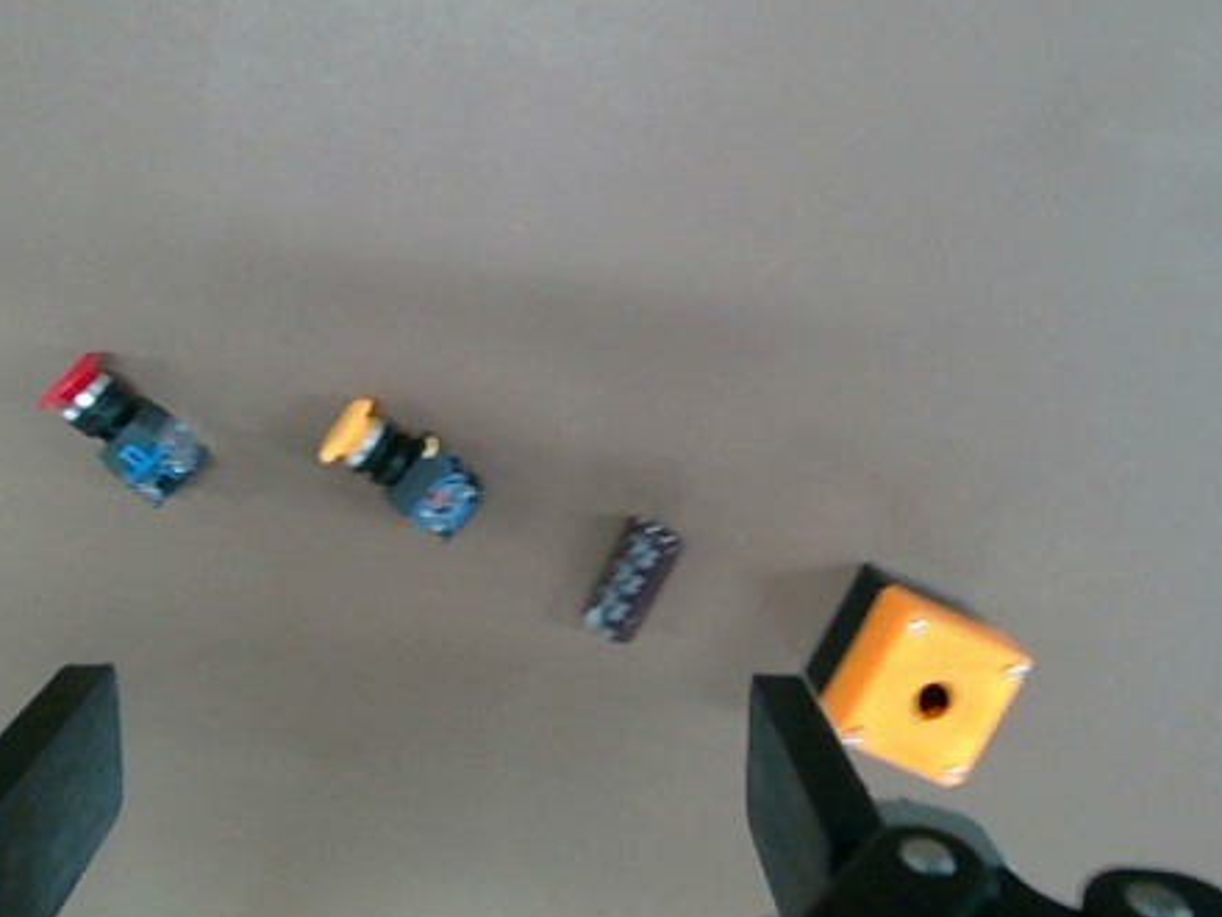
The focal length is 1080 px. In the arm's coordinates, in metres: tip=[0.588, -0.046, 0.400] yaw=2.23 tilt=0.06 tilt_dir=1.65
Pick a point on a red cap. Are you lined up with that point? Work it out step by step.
Red cap: pixel (73, 382)
Spot straight below the gripper: (448, 312)
Error right in the picture ≈ -0.182 m
Error up in the picture ≈ -0.025 m
Picture right, in the arm's axes = (cos(yaw), sin(yaw)) = (cos(2.23), sin(2.23)) = (-0.612, 0.790)
Picture up, in the arm's axes = (-sin(yaw), cos(yaw)) = (-0.790, -0.612)
Move = error right × picture right + error up × picture up = -0.182 × (-0.612, 0.790) + (-0.025) × (-0.790, -0.612) = (0.131, -0.128) m
Goal = tip + move = (0.588, -0.046) + (0.131, -0.128) = (0.719, -0.174) m
Length of the move = √(0.131² + (-0.128)²) = 0.183 m
Lined up (within 0.02 m)? 0.183 ≥ 0.02, so no
